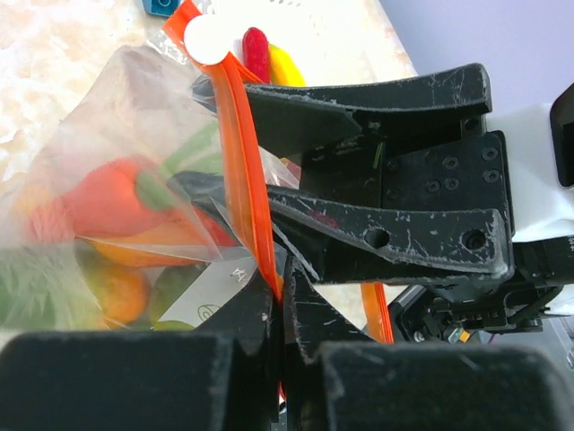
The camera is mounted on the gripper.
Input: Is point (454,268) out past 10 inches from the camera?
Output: No.
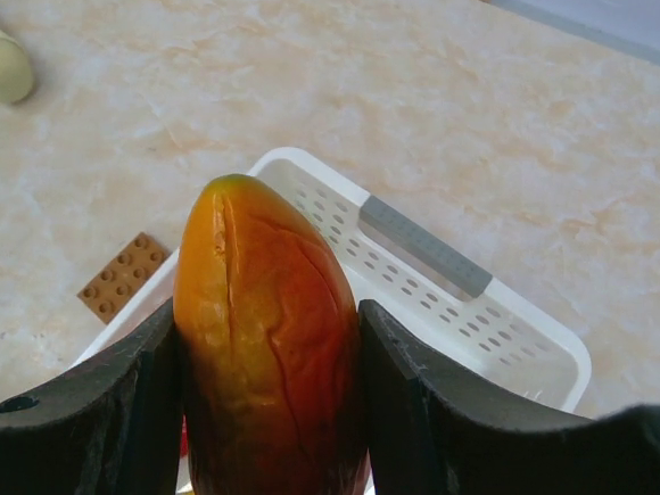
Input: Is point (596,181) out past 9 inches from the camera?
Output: Yes.
